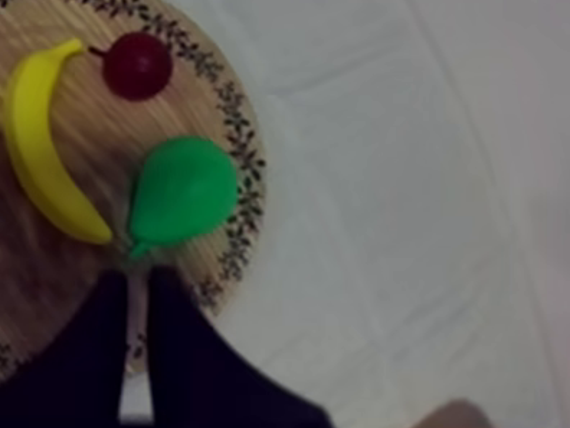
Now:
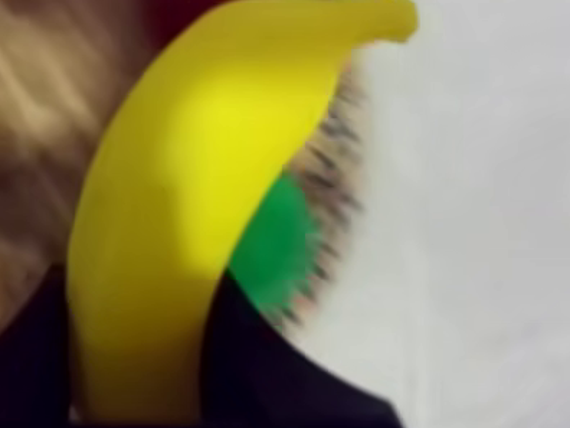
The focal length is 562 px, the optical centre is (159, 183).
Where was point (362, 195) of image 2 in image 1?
[261, 158]
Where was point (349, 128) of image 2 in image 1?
[239, 117]
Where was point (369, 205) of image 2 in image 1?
[268, 163]
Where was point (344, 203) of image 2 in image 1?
[250, 161]
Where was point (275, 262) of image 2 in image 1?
[211, 181]
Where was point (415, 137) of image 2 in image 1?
[286, 116]
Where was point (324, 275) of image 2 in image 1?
[251, 208]
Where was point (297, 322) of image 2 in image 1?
[244, 243]
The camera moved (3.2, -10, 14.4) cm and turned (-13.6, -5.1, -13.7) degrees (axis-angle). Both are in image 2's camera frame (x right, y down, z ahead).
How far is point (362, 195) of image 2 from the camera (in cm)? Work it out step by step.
Match in image 1: (261, 158)
Lens distortion: too large to triangulate
Depth ≈ 25.9 cm
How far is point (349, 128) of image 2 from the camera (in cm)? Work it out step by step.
Match in image 1: (239, 117)
Lens distortion: too large to triangulate
Depth ≈ 24.2 cm
